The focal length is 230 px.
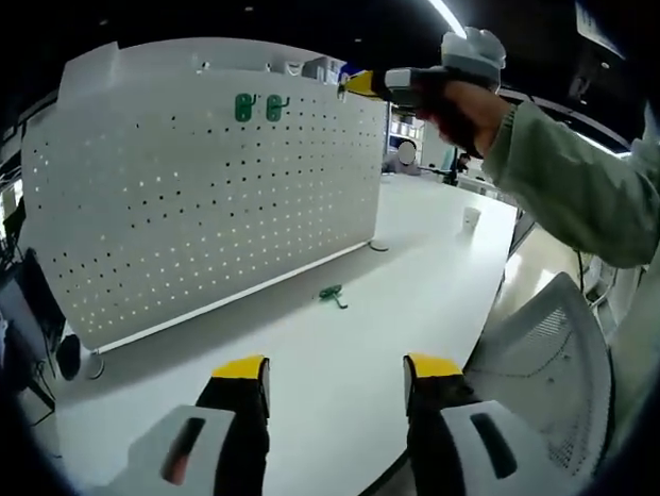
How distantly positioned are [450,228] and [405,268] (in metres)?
0.398

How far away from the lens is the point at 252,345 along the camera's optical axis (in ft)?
0.942

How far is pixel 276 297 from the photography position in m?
0.387

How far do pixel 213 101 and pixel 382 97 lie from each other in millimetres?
219

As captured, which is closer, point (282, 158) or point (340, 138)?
point (282, 158)

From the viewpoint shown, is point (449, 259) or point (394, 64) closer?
point (449, 259)

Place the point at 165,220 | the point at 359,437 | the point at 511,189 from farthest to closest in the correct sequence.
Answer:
1. the point at 165,220
2. the point at 359,437
3. the point at 511,189

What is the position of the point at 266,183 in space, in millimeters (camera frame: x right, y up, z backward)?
(-101, 102, -338)

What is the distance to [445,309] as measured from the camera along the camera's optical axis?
14.34 inches

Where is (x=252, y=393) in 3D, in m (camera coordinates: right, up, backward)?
(-0.030, -0.056, -0.070)

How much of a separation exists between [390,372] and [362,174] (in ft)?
1.316

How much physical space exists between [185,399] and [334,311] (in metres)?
0.269

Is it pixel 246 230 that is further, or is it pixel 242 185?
pixel 246 230

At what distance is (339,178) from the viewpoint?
0.443 metres

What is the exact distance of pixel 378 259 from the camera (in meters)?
0.527

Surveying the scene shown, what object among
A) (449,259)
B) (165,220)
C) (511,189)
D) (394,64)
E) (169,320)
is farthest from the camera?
(394,64)

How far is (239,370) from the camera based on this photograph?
85mm

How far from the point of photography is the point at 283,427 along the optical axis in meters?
0.183

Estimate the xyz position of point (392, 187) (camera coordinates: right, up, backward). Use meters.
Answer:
(0.392, 0.378, -1.341)

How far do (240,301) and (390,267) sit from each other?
324mm

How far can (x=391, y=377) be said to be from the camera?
248 mm

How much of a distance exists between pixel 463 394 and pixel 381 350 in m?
0.243

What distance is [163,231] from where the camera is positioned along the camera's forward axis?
248 mm
